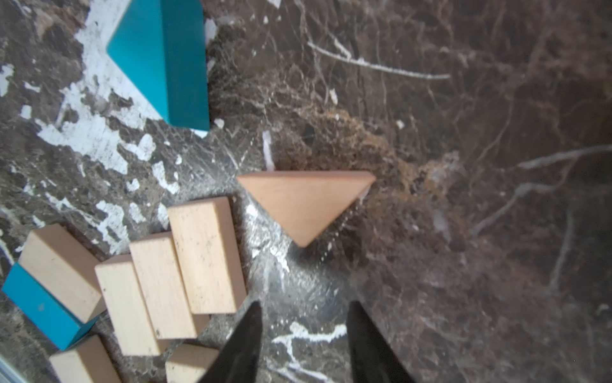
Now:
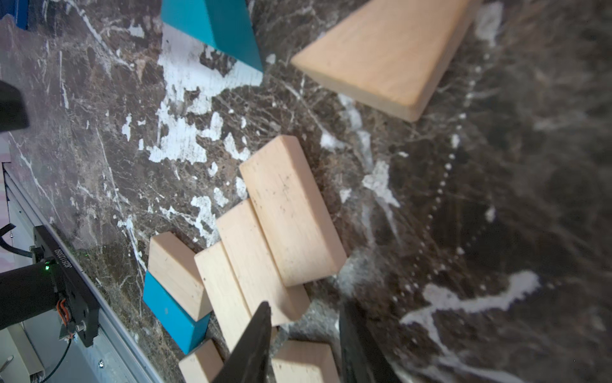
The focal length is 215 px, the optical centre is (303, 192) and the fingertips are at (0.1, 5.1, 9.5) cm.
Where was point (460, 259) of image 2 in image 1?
[314, 312]
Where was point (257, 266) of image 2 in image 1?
[168, 293]
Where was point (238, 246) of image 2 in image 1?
[152, 273]
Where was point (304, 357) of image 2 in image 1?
[196, 361]
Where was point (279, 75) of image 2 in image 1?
[223, 140]
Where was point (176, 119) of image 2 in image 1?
[92, 113]
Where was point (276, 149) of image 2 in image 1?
[207, 212]
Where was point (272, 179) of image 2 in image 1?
[199, 233]
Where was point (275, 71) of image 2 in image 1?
[220, 136]
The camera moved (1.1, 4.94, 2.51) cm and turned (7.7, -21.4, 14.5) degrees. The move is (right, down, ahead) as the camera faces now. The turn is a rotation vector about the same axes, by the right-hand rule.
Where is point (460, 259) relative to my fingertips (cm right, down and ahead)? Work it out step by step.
In image 1: (314, 312)
Lens distortion: small, but non-square pixels can throw off triangulation
Depth by eye ≈ 7.8 cm
Right of the camera = (x − centre x) × depth / focal length = (460 − 303) × 7.8 / 215 = 5.7 cm
Down from the camera = (y − centre y) × depth / focal length = (259 − 192) × 7.8 / 215 = 2.4 cm
From the fingertips = (right, down, depth) − fingertips = (5.7, 2.4, 7.8) − (0.1, 5.1, 9.5) = (5.6, -2.7, -1.7) cm
Between the fingers? no
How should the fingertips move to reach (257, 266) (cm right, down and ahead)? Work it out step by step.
In image 1: (168, 293)
Lens distortion: small
Without the rotation = (168, 293) rotated by (-7.7, 21.4, -14.5) degrees = (286, 335)
Parallax in y = 335 − 266 = 69 px
Pixels from centre = 335 − 192 = 143 px
Depth = (focal length × move down − pixels from centre × move ahead) / parallax = (215 × 4.94 − 143 × 2.51) / 69 = (1062.1 − 358.93) / 69 = 703.17 / 69 = 10.2 cm
Right of the camera ≈ -2.2 cm
Down from the camera ≈ 3.3 cm
From the fingertips = (right, down, depth) − fingertips = (-2.2, 3.3, 10.2) − (0.1, 5.1, 9.5) = (-2.3, -1.8, 0.7) cm
Between the fingers? maybe
